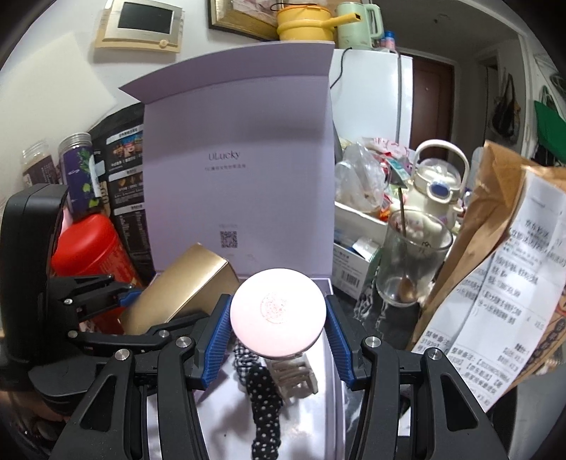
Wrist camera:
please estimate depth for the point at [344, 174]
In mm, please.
about 293 millimetres
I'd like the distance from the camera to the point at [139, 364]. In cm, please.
about 6.3 centimetres
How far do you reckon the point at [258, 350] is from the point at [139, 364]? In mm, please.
about 54 millimetres
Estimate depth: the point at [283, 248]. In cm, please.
about 23.0 centimetres
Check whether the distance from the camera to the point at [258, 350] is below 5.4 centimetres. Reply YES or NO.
NO
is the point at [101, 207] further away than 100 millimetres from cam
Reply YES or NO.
YES
